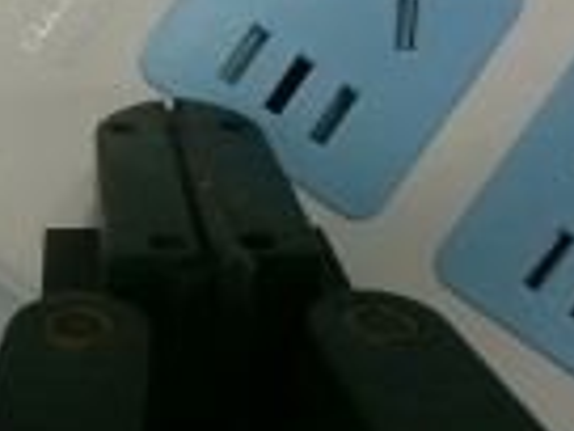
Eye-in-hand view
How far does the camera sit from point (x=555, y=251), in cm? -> Looks like 11.3 centimetres.
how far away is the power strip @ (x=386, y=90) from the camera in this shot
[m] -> 0.111 metres.
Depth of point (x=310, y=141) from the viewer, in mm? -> Estimated at 111 millimetres.
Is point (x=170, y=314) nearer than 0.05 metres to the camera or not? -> No
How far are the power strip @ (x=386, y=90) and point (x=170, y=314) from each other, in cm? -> Looks like 4.7 centimetres.
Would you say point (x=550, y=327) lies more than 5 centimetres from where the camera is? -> Yes
